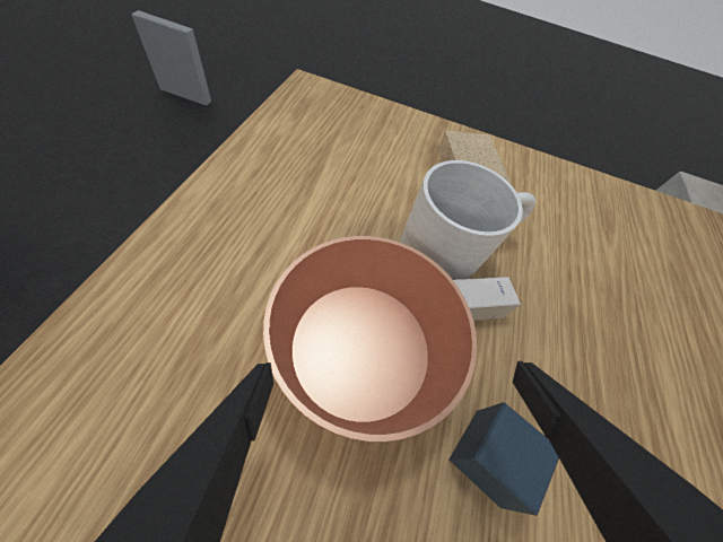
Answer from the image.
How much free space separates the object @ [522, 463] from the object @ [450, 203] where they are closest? 4.0 inches
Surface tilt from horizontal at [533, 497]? 0°
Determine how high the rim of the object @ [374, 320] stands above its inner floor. 1.9 inches
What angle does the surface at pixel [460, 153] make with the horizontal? 1°
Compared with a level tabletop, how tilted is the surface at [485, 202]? 90°
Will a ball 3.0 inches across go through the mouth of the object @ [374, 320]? yep
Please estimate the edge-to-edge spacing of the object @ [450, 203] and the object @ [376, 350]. 0.9 inches
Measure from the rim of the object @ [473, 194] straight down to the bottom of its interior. 2.6 inches
